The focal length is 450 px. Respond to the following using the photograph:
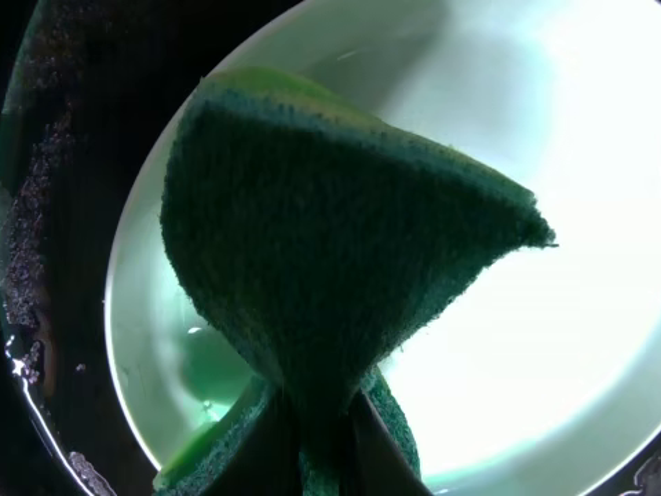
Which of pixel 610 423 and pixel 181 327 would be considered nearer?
pixel 181 327

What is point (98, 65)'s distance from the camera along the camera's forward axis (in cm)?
10.4

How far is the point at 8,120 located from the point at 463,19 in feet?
0.378

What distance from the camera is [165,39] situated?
10.5 cm

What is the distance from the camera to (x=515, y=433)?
172 millimetres

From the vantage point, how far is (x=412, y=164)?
0.246 ft

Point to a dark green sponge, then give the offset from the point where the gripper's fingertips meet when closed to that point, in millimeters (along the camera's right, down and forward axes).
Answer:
[329, 262], offset (3, -32, -19)

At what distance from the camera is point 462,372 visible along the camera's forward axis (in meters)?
0.158

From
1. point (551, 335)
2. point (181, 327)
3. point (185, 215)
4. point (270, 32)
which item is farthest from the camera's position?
point (551, 335)

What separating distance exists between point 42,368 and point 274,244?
99 millimetres

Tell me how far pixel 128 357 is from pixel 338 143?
0.096m

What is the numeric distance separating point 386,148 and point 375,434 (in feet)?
0.151

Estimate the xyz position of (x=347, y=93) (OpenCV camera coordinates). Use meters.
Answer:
(0.004, -0.041, 0.118)

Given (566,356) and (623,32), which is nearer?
(623,32)

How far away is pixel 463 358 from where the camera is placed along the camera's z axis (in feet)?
0.513

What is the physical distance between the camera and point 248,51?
10.7 cm

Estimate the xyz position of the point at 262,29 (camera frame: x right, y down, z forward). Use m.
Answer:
(-0.016, -0.052, 0.106)

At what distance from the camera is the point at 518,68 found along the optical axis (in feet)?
0.404
